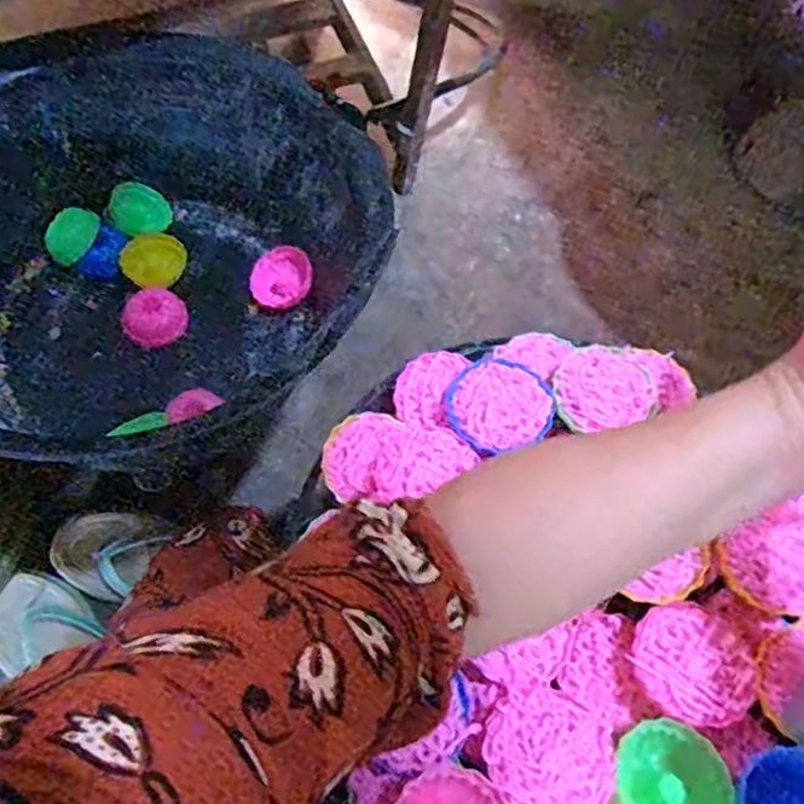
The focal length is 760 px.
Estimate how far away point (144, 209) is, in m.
0.768
